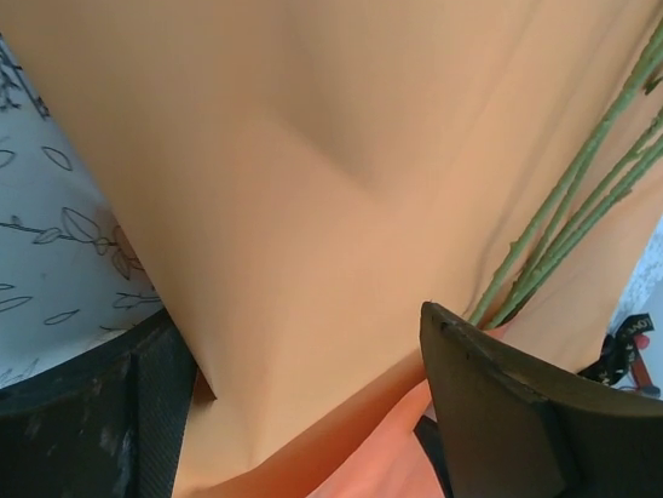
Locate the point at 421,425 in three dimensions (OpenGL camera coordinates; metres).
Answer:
(0.056, -0.110, -0.298)

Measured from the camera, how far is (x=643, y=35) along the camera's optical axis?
284mm

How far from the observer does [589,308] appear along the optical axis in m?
0.505

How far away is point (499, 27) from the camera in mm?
187

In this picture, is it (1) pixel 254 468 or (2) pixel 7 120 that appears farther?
(1) pixel 254 468

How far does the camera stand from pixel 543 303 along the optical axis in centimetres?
39.2

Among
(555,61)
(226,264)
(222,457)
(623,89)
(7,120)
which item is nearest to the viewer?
(7,120)

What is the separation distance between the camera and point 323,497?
0.885ft

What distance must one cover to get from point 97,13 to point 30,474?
0.086 metres

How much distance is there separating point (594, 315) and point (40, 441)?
1.879 ft

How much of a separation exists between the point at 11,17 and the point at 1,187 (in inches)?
1.38

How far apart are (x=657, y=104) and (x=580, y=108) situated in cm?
12.2

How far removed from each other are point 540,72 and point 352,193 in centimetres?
12.0

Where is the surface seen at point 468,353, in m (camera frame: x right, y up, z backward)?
(0.029, -0.022, -0.102)

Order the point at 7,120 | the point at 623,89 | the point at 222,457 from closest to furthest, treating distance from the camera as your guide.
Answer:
the point at 7,120, the point at 222,457, the point at 623,89

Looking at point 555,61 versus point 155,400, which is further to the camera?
point 555,61

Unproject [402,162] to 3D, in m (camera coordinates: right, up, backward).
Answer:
(0.027, 0.033, -0.184)

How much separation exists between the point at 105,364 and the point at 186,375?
0.145 feet

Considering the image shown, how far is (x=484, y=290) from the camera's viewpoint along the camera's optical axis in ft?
0.969

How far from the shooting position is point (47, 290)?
0.381 feet

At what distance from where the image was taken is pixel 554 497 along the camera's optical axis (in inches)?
2.69

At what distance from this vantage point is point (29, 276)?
0.366 feet
